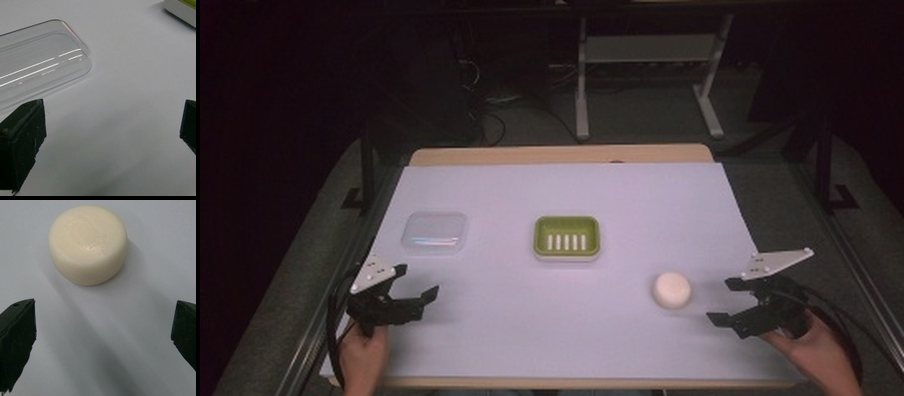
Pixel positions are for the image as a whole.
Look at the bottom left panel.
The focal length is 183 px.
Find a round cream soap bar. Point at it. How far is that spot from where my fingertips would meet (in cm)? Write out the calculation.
Where the fingertips would meet: pixel (100, 305), depth ≈ 11.2 cm
Round cream soap bar: pixel (88, 243), depth ≈ 14.3 cm
Forward = object depth - fingertip depth = 14.3 - 11.2 = 3.1 cm
Right of the fingertips ≈ -0.7 cm
Down from the fingertips ≈ -4.7 cm
Total distance = sqrt(forward^2 + right^2 + down^2) = sqrt(3.1^2 + (-0.7)^2 + (-4.7)^2) = 5.7 cm
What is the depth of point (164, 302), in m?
0.15
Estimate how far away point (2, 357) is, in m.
0.06
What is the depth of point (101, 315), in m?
0.16
